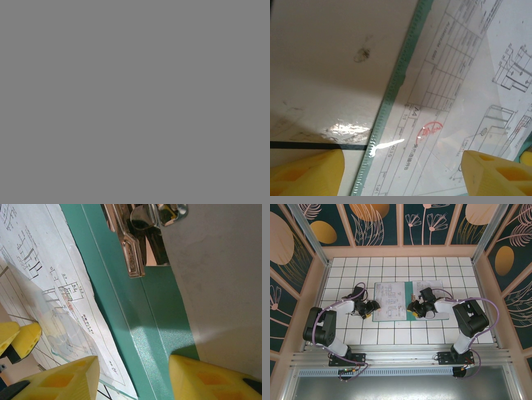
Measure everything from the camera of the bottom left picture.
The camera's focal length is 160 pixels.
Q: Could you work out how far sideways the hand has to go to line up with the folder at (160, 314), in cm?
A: I'd say 1.2 cm to the right.
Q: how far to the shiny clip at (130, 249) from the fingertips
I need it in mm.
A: 63 mm, roughly.
